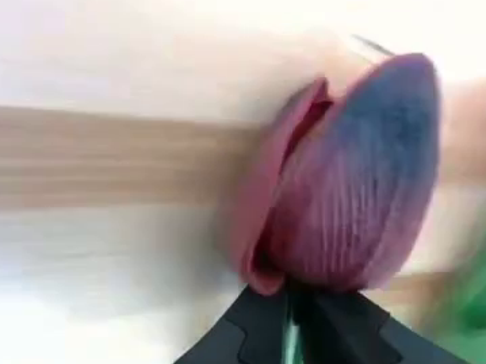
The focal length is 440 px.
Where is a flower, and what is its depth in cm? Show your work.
Location: (333, 196)
Opposite edges: (247, 174), (436, 174)
Size in pixels = 436 - 247 = 189 px
True size: about 3.9 cm
Depth = focal length * true size / size in pixels = 440 * 3.9 / 189 = 9.1 cm
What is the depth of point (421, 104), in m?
0.084
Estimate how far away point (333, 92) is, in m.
0.089
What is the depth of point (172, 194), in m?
0.088
